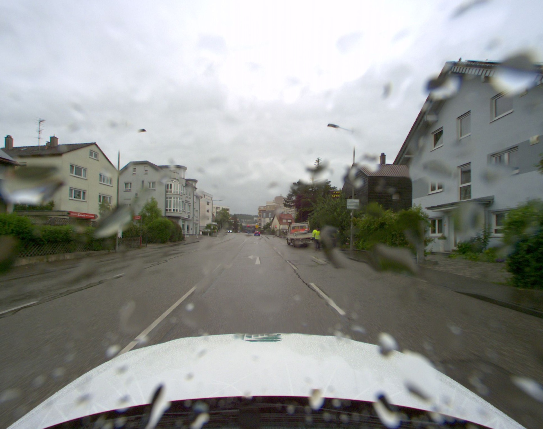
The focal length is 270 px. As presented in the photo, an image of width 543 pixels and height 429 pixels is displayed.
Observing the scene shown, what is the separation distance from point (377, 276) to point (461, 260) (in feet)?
19.5

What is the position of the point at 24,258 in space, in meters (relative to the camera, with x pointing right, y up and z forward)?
(-10.85, -1.90, 11.18)

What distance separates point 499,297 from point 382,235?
9.44m

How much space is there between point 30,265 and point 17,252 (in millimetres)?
732

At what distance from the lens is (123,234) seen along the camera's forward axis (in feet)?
92.1

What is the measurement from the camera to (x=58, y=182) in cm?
2832

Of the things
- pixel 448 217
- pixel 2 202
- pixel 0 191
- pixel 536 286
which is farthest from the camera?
pixel 2 202

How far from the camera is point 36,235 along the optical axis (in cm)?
1175

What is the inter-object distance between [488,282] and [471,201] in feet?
27.1

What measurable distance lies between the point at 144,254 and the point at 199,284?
457 inches

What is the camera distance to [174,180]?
44782 mm

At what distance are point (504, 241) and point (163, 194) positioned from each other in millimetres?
43813

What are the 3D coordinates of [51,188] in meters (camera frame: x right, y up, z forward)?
(-24.00, 2.78, 28.37)

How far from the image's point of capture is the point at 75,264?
12426 millimetres

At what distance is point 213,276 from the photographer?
9.04 meters

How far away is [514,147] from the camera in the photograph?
1357 cm

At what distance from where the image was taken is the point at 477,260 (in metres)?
12.4

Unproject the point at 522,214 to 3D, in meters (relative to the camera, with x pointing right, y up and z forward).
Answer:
(5.87, -0.03, 6.83)

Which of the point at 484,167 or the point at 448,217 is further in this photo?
the point at 448,217

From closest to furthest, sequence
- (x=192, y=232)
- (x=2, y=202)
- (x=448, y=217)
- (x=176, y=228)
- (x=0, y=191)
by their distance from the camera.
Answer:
(x=448, y=217), (x=0, y=191), (x=2, y=202), (x=176, y=228), (x=192, y=232)

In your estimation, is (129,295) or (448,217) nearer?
(129,295)

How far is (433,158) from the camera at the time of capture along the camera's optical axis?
1921 centimetres

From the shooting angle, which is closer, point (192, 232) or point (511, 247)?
point (511, 247)
